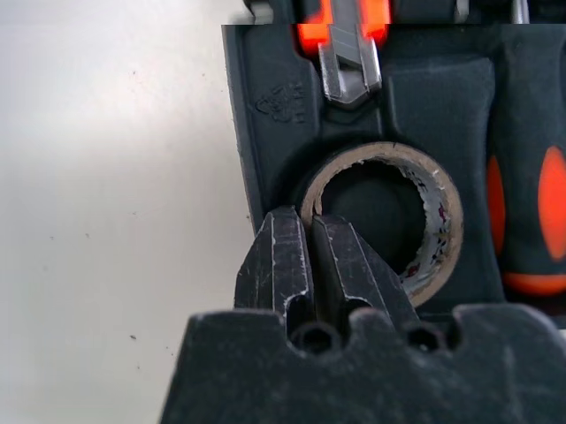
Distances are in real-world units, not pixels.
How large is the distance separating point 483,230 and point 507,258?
0.012 metres

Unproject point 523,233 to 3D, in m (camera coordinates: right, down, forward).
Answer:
(0.074, 0.007, 0.105)

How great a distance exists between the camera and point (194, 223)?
0.125 metres

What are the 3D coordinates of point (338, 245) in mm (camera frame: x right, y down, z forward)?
(15, 9, 85)

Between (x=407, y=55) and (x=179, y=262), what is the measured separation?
4.03 inches

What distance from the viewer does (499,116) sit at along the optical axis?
0.350ft

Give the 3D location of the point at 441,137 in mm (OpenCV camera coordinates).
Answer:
(50, -22, 106)

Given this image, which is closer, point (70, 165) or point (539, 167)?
point (539, 167)

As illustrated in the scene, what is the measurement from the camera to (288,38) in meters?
0.108

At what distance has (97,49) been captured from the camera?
0.130 meters

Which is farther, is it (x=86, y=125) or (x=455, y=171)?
(x=86, y=125)

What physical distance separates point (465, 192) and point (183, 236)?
3.70 inches

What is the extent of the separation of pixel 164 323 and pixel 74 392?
4.1 cm

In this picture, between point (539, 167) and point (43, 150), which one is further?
point (43, 150)

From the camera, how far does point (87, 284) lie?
4.96 inches

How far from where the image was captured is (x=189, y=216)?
125 mm

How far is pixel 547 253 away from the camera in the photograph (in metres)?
0.104

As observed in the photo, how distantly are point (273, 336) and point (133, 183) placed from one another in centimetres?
9.3

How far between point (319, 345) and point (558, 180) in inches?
3.66

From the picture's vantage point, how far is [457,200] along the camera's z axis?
0.341ft

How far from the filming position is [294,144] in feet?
0.350
